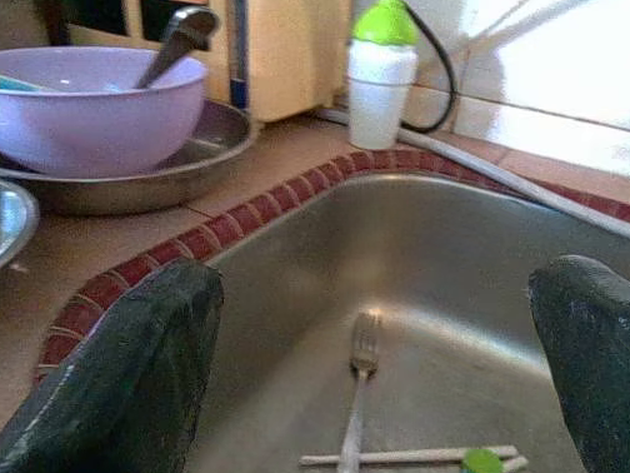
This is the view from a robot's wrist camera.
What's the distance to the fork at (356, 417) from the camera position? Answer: Its depth is about 36.6 centimetres.
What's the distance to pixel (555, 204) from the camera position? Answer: Its depth is about 35.5 centimetres.
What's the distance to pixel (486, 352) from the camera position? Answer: Its depth is about 41.5 centimetres.
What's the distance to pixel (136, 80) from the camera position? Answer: Its depth is about 35.9 centimetres.
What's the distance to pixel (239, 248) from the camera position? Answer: Its depth is about 29.7 centimetres.
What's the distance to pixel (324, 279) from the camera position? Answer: Its depth is about 39.5 centimetres.
